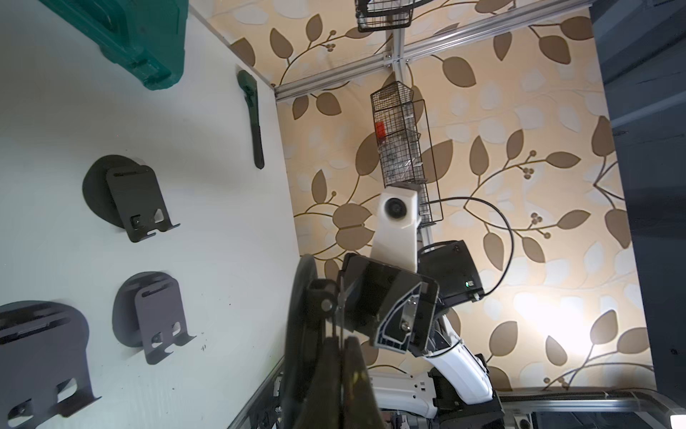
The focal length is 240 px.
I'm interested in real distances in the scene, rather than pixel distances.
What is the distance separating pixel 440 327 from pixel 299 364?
0.30 metres

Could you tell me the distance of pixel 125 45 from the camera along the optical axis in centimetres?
28.6

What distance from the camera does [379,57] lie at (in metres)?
0.76

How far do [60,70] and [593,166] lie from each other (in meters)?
1.09

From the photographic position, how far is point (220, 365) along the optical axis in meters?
0.40

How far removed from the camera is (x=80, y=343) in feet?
0.74

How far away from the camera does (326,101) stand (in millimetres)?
839

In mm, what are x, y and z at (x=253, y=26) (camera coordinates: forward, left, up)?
(574, 213, 420)

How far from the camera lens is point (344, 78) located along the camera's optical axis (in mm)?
804

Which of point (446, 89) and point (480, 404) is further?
point (446, 89)

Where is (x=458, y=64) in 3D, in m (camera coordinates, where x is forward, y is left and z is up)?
(0.740, -0.359, 0.433)

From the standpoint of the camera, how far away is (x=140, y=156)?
1.068ft

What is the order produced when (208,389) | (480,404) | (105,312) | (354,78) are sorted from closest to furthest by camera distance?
(105,312) < (208,389) < (480,404) < (354,78)

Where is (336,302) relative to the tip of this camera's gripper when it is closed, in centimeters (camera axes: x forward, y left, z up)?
(0.2, 0.3, 1.7)

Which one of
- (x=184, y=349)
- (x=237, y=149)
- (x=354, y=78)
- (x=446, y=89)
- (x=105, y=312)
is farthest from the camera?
(x=354, y=78)

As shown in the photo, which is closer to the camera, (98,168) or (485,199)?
(98,168)

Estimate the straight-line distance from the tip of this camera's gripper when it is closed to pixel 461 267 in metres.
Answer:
0.26

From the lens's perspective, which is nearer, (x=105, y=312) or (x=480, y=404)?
(x=105, y=312)

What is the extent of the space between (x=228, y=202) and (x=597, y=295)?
993mm

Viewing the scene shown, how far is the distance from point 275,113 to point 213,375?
2.178ft

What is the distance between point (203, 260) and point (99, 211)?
0.16m

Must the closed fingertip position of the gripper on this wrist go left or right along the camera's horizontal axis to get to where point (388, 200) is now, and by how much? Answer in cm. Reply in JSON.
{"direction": "right", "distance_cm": 4.8}

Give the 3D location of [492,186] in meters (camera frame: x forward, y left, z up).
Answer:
(0.724, -0.453, 0.079)

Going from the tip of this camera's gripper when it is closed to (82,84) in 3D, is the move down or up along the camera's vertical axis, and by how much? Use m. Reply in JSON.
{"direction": "up", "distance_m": 0.190}

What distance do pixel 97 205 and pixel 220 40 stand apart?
0.46 meters

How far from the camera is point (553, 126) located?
27.08 inches

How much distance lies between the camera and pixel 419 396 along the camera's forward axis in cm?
45.0
